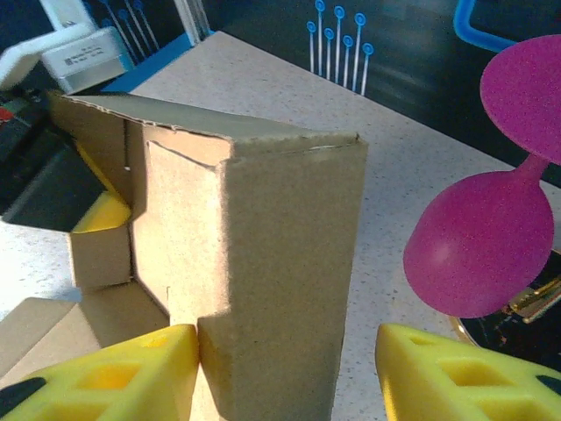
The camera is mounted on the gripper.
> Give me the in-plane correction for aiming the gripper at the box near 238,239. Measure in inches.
0.4 inches left / 1.5 inches up
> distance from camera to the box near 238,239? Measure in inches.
2.7 inches
